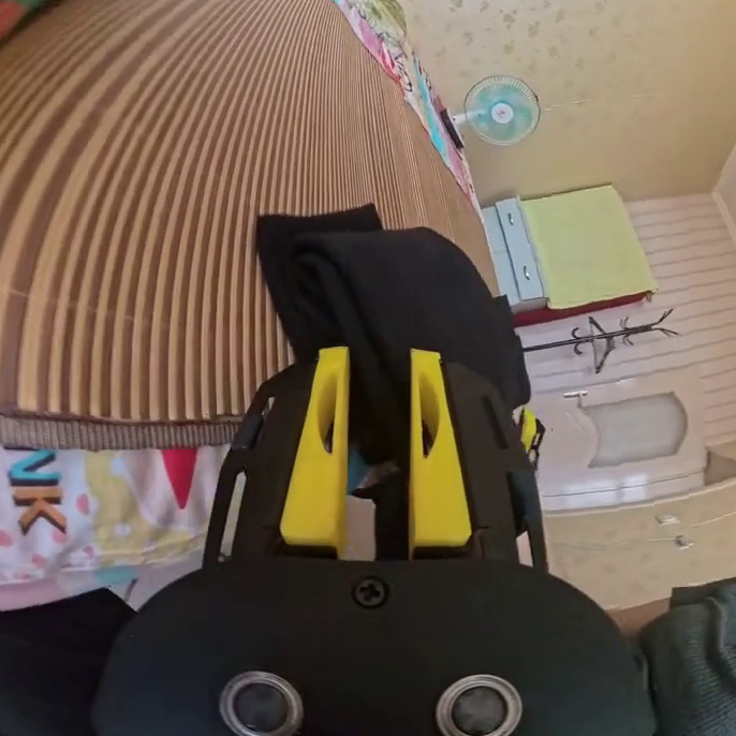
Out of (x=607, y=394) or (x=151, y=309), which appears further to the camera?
(x=607, y=394)

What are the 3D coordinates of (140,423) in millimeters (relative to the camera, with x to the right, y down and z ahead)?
(-98, 24, 107)

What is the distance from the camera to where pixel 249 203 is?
0.166 meters

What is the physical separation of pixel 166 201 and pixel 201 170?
0.109ft

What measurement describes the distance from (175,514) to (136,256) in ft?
0.414

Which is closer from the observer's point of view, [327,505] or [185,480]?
[327,505]

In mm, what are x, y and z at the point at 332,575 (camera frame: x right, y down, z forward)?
(-7, 39, 49)

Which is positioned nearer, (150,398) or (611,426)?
(150,398)

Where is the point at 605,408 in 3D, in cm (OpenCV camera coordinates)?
(189.5, 33.7, 194.6)

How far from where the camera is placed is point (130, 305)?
0.108 meters

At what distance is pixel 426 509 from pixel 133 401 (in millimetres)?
121

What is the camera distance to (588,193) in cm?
169.4

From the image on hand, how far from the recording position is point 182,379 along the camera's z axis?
0.419 ft

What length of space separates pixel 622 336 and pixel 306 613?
2.714 meters

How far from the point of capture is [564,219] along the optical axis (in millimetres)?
1809

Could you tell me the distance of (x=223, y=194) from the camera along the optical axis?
0.497 ft

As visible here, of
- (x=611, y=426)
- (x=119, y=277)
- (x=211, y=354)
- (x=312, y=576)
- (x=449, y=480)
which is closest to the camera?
(x=312, y=576)

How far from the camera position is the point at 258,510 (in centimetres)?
6.7

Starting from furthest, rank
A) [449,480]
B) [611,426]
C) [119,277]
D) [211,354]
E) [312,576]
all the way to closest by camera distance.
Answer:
[611,426] → [211,354] → [119,277] → [449,480] → [312,576]

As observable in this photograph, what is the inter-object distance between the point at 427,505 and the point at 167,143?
0.687 ft

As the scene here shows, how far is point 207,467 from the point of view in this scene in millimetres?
139

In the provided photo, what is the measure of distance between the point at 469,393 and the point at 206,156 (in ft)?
0.640

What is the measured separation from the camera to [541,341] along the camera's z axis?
2.195m
